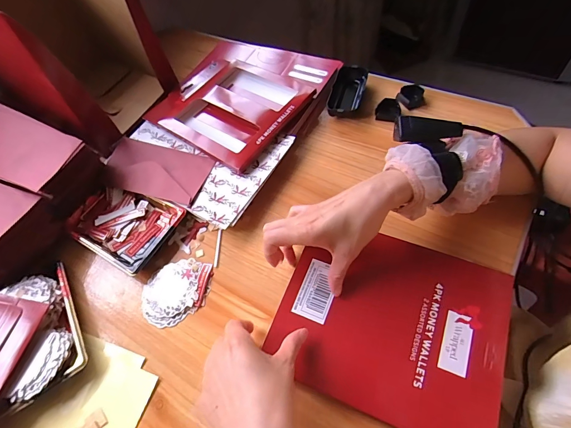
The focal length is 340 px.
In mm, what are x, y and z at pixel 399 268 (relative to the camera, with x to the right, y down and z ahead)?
(134, 64, 393)

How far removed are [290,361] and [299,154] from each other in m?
0.32

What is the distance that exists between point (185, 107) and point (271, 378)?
47.5 centimetres

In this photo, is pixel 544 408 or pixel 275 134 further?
pixel 275 134

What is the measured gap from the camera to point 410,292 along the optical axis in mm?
380

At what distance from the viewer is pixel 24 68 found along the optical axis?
0.48 m

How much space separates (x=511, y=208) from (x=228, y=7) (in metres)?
1.47

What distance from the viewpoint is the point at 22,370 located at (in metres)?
0.38

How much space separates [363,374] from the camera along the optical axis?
34.7cm

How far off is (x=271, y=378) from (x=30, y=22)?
71.6 cm

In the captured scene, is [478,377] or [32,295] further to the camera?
[32,295]

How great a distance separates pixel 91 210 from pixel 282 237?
0.34m

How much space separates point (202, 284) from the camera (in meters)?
0.44

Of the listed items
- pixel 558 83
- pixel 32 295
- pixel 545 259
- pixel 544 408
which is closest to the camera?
pixel 544 408

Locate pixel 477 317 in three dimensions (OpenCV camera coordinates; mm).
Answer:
(205, 111, 360)

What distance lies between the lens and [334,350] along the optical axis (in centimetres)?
36.3

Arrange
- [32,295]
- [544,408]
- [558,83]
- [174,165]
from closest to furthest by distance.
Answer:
1. [544,408]
2. [32,295]
3. [174,165]
4. [558,83]

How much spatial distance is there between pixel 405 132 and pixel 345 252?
6.10 inches

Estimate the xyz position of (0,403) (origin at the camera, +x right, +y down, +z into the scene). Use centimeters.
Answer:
(-31.0, 20.6, 36.4)

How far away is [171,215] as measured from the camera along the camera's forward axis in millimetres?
498

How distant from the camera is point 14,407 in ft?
1.21

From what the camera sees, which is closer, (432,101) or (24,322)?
(24,322)

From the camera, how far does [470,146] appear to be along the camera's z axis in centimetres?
36.9
